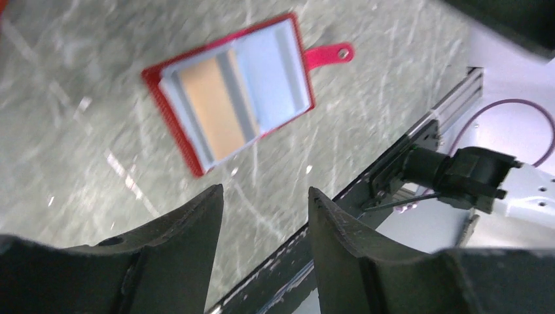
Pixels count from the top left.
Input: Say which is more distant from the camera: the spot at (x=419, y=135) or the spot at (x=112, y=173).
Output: The spot at (x=419, y=135).
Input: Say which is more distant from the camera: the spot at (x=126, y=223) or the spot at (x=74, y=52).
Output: The spot at (x=126, y=223).
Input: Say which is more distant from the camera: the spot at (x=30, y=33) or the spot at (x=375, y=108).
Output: The spot at (x=375, y=108).
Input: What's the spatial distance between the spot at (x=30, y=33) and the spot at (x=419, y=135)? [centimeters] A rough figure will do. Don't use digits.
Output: Fifty-two centimetres.
